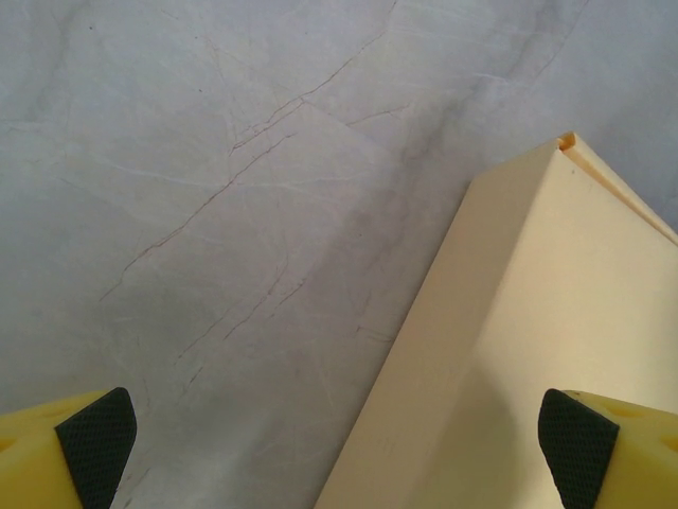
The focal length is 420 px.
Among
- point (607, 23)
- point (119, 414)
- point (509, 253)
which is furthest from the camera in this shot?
point (607, 23)

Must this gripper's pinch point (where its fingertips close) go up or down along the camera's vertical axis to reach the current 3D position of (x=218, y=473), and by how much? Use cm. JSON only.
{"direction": "down", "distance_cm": 2.4}

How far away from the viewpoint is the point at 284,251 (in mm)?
127

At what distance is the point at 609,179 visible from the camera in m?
0.122

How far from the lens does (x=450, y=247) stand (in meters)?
0.138

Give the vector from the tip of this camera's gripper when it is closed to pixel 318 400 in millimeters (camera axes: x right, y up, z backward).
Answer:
(-5, -8, -33)

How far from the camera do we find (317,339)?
128 millimetres

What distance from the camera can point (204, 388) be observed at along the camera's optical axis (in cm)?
11.4

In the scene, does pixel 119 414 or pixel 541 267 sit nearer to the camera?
pixel 119 414

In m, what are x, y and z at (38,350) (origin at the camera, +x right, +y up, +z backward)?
(-0.072, -0.023, -0.101)

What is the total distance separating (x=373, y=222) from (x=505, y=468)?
0.079m

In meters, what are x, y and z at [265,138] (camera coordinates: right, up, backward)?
(-0.021, 0.036, -0.128)

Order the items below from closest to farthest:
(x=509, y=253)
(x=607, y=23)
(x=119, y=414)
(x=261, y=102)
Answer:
(x=119, y=414), (x=509, y=253), (x=261, y=102), (x=607, y=23)

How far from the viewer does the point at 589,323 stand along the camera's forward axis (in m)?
0.115

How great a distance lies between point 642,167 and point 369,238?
15.4cm

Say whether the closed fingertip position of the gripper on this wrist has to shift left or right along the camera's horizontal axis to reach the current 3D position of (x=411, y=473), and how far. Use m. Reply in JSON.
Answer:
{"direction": "right", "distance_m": 0.017}

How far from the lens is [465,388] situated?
3.80 inches

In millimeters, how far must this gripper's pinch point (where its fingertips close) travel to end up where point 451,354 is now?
33

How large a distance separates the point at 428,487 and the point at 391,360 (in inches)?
1.72

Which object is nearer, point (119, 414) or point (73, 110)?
point (119, 414)

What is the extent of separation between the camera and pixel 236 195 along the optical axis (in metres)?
0.123

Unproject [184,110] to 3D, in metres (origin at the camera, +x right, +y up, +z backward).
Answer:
(-0.043, 0.042, -0.120)

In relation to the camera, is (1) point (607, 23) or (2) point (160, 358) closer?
(2) point (160, 358)

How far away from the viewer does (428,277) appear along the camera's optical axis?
0.460ft

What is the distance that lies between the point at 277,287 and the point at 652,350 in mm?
117

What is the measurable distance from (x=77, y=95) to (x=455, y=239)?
0.390ft

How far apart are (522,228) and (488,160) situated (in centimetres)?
6.2
